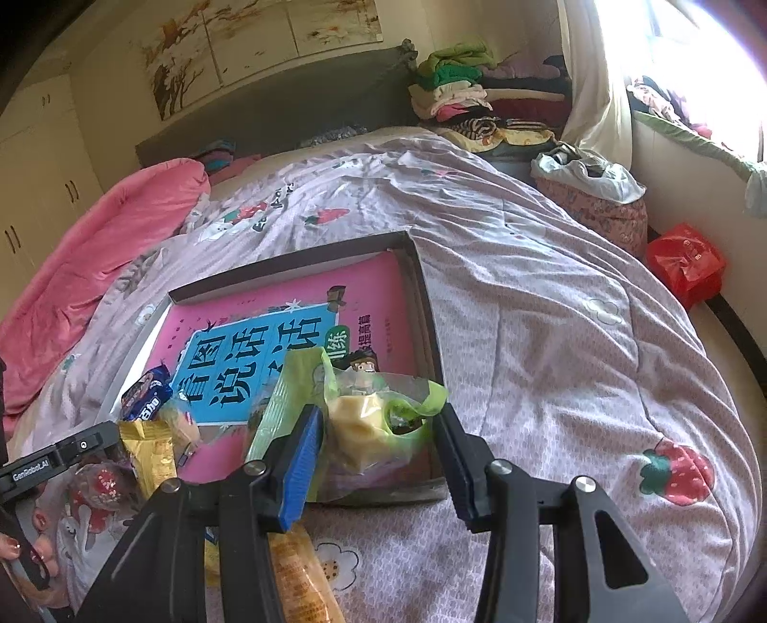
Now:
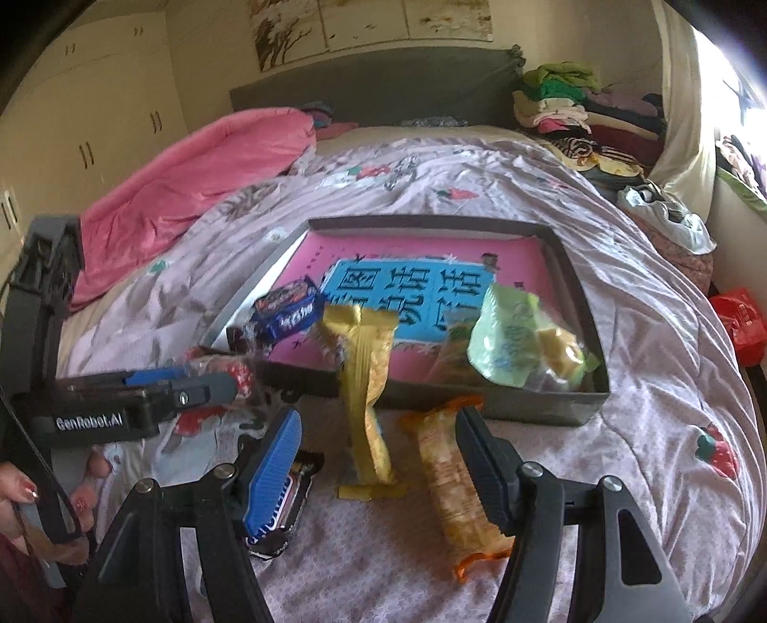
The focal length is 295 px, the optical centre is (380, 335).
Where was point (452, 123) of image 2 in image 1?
[350, 133]
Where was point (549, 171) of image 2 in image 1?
[437, 160]
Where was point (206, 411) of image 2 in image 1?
[102, 512]
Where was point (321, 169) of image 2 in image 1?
[205, 220]
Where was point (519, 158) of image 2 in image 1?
[406, 155]
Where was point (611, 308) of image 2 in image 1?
[494, 317]
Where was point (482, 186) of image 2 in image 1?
[358, 197]
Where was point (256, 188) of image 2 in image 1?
[144, 257]
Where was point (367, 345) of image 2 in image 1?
[148, 462]
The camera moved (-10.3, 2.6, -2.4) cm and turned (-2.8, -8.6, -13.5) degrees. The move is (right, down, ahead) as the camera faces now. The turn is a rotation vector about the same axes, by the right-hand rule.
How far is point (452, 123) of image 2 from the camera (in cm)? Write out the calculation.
Match in image 1: (350, 133)
Lens distortion: too large to triangulate
Estimated depth ~ 136.5 cm
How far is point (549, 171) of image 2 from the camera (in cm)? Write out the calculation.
Match in image 1: (437, 160)
Lens distortion: too large to triangulate
Estimated depth ~ 53.8 cm
